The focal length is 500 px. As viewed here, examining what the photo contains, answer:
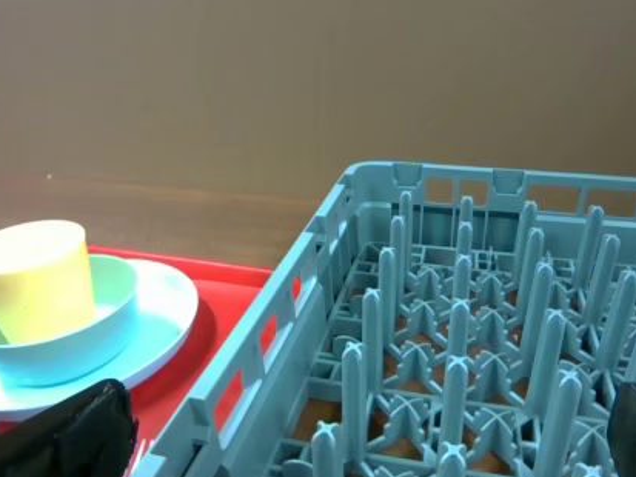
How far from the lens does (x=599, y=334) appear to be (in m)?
0.363

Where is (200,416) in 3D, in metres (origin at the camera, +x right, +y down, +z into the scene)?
(-0.048, 0.075, 0.219)

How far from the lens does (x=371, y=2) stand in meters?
0.537

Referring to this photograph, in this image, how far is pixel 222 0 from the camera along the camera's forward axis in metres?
0.588

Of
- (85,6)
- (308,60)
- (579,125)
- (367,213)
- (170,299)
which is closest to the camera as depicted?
(170,299)

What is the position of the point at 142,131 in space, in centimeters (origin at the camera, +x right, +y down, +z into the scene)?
(-23.6, -14.6, 70.0)

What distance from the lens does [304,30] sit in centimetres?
57.3

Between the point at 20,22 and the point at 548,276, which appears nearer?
the point at 548,276

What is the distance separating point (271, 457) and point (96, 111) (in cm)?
58.4

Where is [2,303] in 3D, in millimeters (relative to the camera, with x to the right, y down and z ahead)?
(-207, 43, 352)

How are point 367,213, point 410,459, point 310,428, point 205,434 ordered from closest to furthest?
point 205,434, point 410,459, point 310,428, point 367,213

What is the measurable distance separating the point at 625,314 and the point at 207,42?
21.26 inches

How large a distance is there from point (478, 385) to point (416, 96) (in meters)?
0.360

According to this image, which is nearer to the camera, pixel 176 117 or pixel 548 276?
pixel 548 276

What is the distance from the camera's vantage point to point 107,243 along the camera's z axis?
0.578 metres

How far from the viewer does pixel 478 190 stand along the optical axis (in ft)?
1.536

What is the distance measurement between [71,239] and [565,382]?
329 mm

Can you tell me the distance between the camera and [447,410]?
0.255 m

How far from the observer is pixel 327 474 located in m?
0.212

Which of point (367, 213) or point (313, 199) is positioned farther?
point (313, 199)

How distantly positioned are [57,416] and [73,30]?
709 mm

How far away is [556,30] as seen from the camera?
49.2 centimetres

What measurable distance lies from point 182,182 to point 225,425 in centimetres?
51.8
